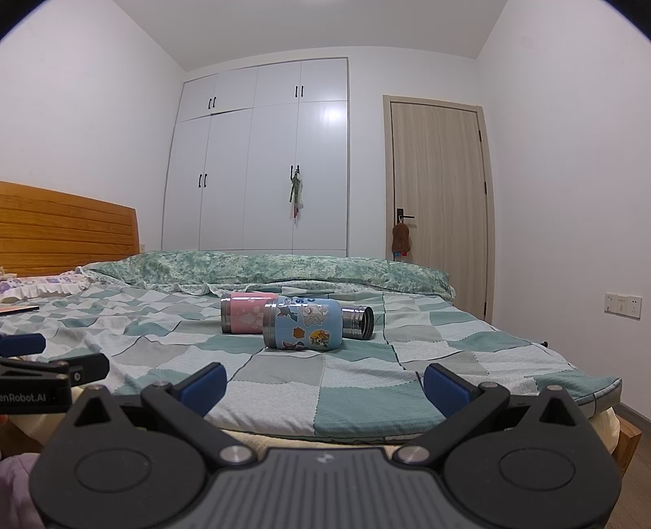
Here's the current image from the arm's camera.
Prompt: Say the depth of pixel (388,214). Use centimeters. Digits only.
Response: 229.2

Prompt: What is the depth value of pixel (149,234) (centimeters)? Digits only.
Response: 235.4

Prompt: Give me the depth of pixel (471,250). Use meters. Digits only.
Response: 2.237

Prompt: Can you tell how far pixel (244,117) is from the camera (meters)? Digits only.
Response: 2.343

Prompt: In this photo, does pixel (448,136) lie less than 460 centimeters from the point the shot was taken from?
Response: Yes

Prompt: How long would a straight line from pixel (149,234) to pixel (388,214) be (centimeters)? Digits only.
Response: 205.8

